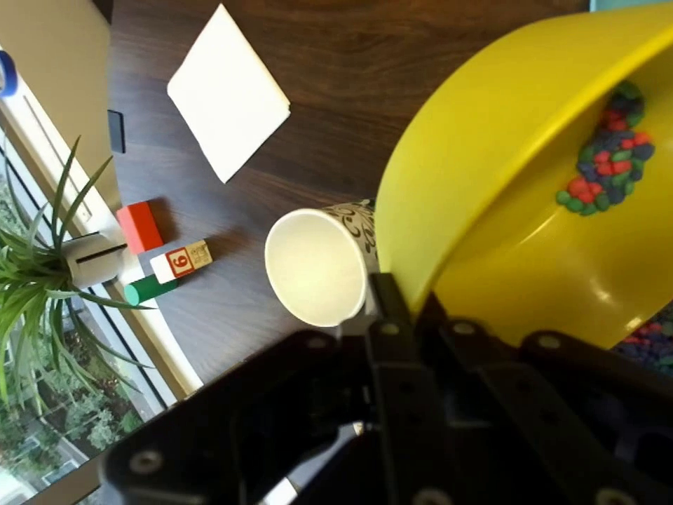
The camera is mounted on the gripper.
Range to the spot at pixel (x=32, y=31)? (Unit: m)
1.112 m
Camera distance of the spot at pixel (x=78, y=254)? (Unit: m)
0.945 m
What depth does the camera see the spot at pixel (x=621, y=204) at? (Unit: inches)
9.1 in
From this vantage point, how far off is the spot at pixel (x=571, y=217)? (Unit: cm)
24.2 cm
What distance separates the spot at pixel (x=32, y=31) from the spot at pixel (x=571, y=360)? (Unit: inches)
52.8 in
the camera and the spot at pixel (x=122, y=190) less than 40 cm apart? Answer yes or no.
no
